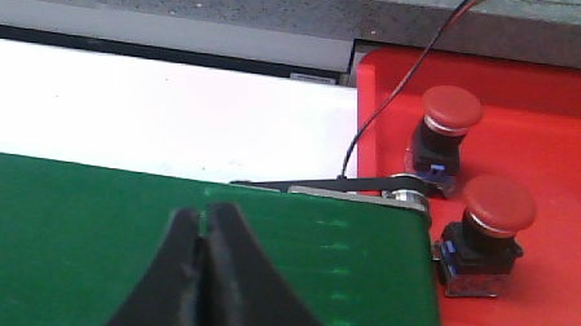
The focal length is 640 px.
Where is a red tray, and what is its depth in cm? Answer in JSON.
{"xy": [548, 132], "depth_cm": 50.3}
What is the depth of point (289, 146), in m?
0.49
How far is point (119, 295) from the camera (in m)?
0.31
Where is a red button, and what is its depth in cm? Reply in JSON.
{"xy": [453, 106], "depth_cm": 40.9}
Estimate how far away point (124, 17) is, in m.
0.55
